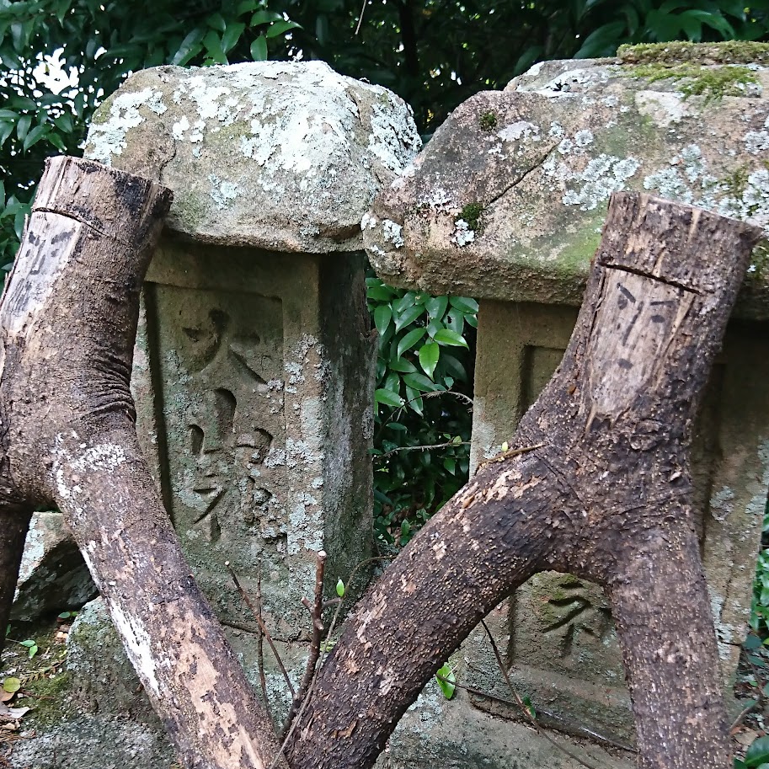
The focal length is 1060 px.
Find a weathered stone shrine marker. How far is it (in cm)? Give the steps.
Position in the image: (261, 325)
Opposite edges: (251, 68), (280, 713)
Apparent span = √((280 - 251)² + (713 - 68)²) = 646 px
Actual span ≈ 53.8 cm
Depth = focal length · actual span / apparent span = 1060 · 53.8 / 646 = 88.3 cm
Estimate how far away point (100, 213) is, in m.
0.736
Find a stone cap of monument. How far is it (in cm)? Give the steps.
Position in the image: (259, 151)
Opposite edges: (91, 131), (405, 163)
Apparent span = √((405 - 91)² + (163 - 131)²) = 316 px
Actual span ≈ 23.3 cm
Depth = focal length · actual span / apparent span = 1060 · 23.3 / 316 = 78.2 cm
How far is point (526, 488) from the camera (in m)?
0.625
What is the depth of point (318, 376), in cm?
86.9
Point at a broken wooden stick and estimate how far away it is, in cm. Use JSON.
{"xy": [661, 613], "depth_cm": 59.5}
